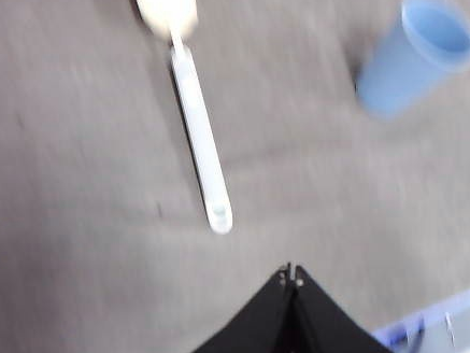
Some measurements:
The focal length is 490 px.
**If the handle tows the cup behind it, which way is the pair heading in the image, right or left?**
left

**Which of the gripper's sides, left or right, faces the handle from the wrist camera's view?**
left

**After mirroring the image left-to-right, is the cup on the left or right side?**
left

